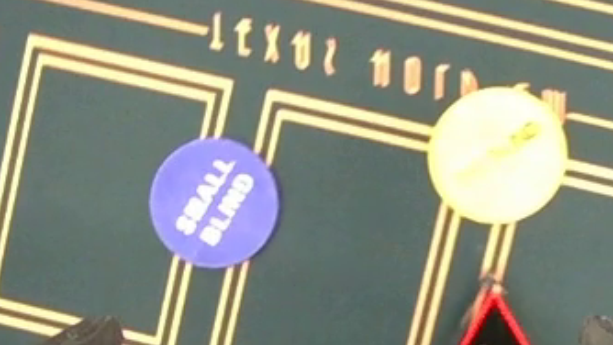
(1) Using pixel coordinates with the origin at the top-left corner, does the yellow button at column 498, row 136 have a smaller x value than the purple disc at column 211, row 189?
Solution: no
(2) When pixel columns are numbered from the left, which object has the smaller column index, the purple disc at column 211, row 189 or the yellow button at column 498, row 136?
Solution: the purple disc
